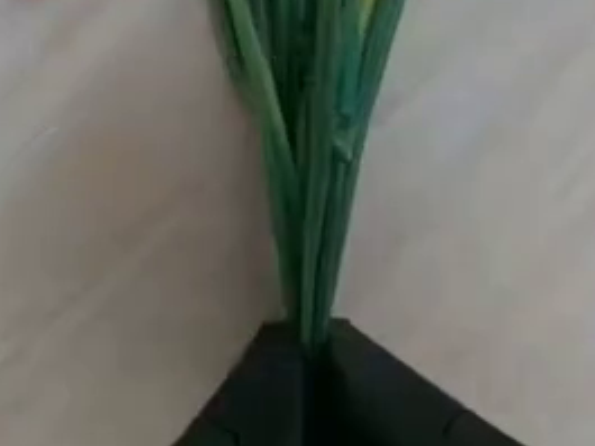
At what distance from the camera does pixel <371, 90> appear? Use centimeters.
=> 11.6 centimeters
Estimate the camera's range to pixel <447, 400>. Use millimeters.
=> 80 millimeters
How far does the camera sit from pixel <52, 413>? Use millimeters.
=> 109 millimeters
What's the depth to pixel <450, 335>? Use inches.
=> 5.0 inches
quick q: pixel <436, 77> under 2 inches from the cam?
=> no
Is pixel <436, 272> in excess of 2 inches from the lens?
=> yes
